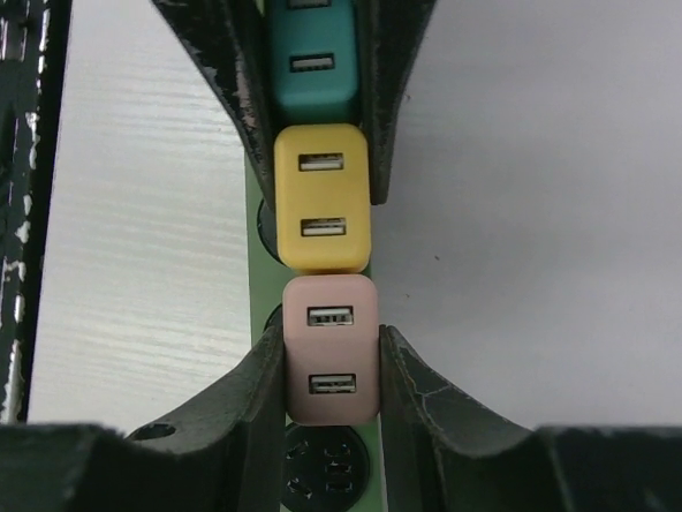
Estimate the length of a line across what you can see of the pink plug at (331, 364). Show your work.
Real size ≈ 4.0 cm
Opposite edges: (329, 274), (333, 424)
Apparent size = √((333 − 329)² + (424 − 274)²) = 150 px
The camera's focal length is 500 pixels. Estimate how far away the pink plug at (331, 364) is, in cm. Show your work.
Distance = focal length × real size / apparent size = 500 × 4.0 / 150 = 13.3 cm
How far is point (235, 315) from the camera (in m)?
0.218
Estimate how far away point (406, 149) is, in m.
0.216
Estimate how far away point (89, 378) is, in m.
0.220
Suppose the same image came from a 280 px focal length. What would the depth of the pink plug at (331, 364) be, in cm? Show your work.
Distance = focal length × real size / apparent size = 280 × 4.0 / 150 = 7.5 cm
